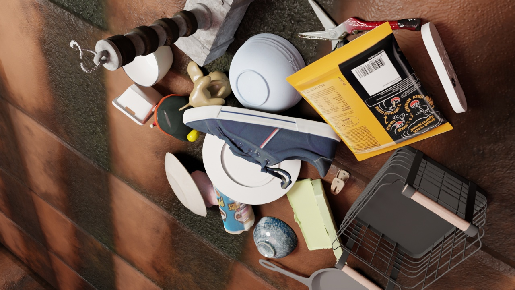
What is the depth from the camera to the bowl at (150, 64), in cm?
78.5
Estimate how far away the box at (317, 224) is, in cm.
78.7
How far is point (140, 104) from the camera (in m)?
0.803
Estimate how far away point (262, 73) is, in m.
0.626
